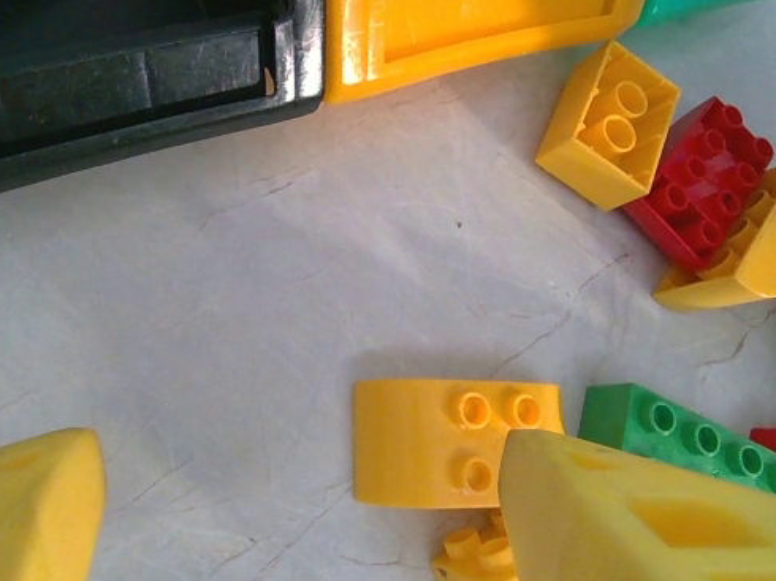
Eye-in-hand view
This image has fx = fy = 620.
The yellow brick at (612, 121) is approximately 4 cm in width.
Looking at the yellow brick at (612, 121) and the green brick at (626, 417), what sits nearer the lens is the green brick.
Based on the photo, the length of the yellow brick at (612, 121) is estimated at 5 cm.
